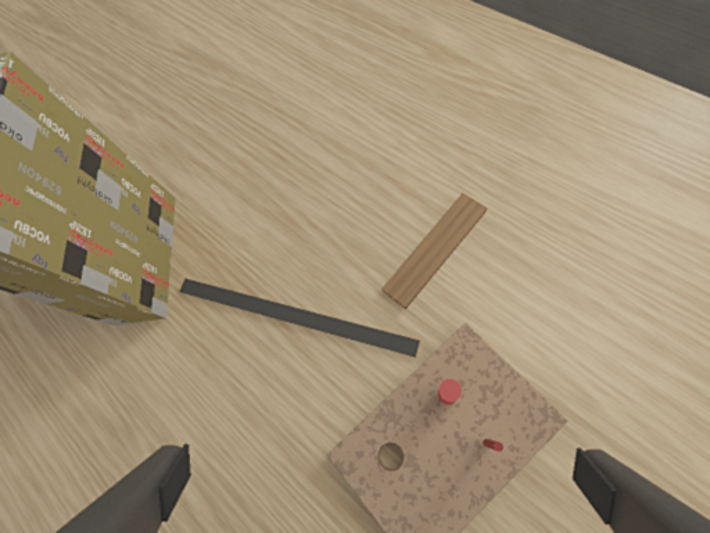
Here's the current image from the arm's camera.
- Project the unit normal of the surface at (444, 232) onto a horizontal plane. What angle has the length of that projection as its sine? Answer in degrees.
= 0
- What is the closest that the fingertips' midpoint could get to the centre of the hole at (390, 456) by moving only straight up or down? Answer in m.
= 0.013
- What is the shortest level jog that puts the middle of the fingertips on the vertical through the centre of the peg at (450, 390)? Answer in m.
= 0.033
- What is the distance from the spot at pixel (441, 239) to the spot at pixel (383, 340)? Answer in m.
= 0.074
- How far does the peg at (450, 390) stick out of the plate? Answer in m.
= 0.031
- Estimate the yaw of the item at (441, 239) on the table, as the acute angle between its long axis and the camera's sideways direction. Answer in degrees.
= 49
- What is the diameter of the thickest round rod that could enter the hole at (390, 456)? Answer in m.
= 0.014
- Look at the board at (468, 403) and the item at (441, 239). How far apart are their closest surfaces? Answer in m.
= 0.032
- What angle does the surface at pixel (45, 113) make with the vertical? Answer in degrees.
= 0
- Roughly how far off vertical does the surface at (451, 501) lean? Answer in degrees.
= 90
